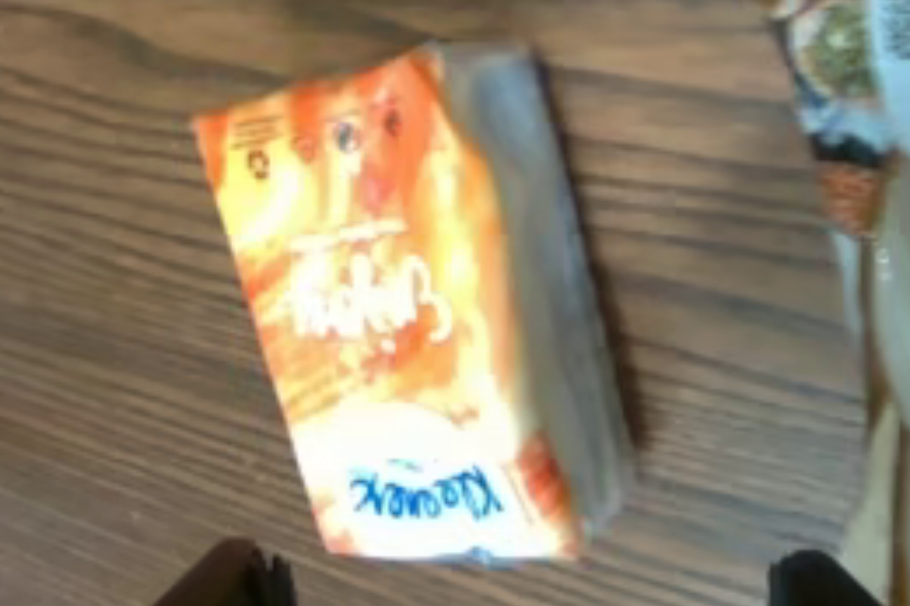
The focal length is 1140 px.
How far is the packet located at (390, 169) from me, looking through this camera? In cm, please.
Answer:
16.0 cm
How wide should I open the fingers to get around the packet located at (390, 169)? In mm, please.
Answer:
51 mm
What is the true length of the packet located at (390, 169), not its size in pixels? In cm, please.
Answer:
7.3 cm
